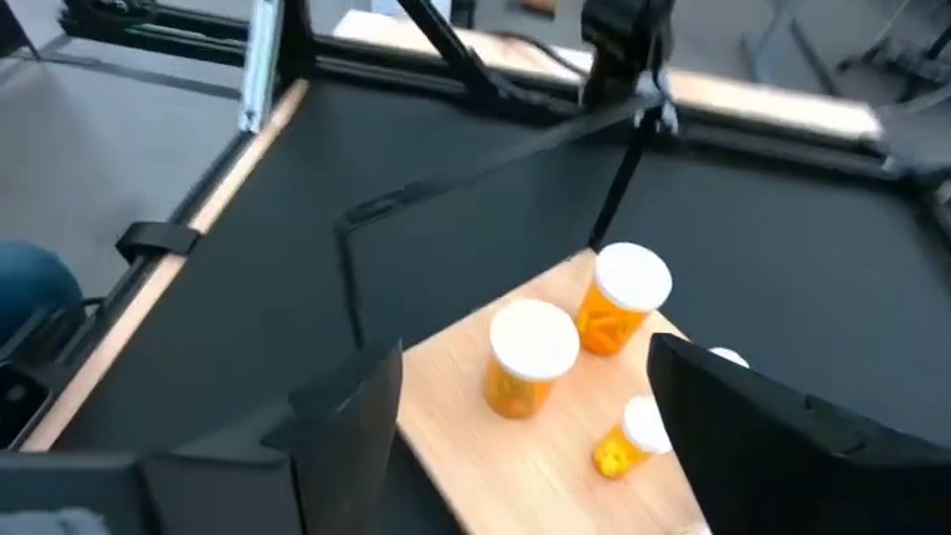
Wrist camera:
(1) Suppose the image is mirrored top-to-bottom; is the wide white cap at (642, 424) then positioned lower in it than the small orange bottle at (632, 283)?
A. no B. yes
Solution: A
(2) Which vertical rule-of-thirds line is the wide white cap at (642, 424) nearer to: right or left?
A. right B. left
Solution: A
(3) In standard image coordinates, where y grows downward, which of the small orange bottle at (632, 283) or the wide white cap at (642, 424) has the smaller y value?
A. the wide white cap B. the small orange bottle
Solution: B
